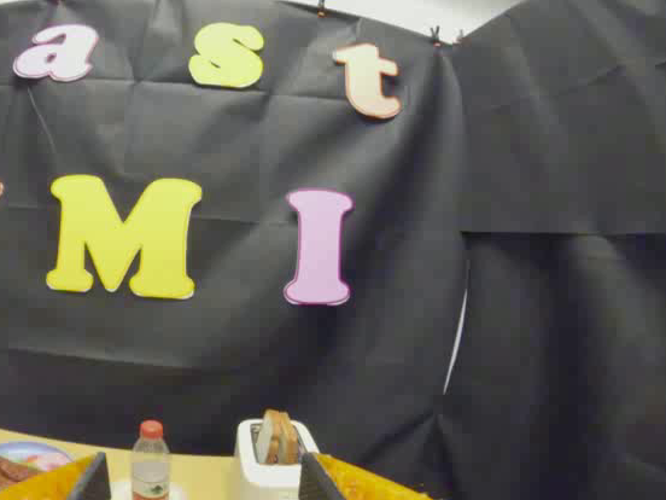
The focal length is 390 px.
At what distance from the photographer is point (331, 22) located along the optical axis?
107.0cm

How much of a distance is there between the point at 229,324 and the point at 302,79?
77.1 centimetres

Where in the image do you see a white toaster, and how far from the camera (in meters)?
(272, 484), 0.413 meters

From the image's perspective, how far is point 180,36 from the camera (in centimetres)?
88.6

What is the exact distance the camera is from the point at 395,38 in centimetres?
110.6

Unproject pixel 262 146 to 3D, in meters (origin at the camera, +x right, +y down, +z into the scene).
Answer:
(-0.159, -0.293, 0.918)

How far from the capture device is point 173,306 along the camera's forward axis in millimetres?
792

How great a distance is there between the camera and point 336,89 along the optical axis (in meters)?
1.015

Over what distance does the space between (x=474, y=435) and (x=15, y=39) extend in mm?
1800

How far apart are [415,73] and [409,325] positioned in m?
0.857

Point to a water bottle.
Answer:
(150, 471)

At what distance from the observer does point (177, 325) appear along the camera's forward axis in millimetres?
788

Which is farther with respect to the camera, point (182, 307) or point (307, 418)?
point (307, 418)

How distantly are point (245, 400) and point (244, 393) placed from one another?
0.021 m

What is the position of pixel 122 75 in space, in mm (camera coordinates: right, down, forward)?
(-501, -551, 817)

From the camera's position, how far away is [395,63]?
1086 millimetres

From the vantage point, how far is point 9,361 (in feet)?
2.046
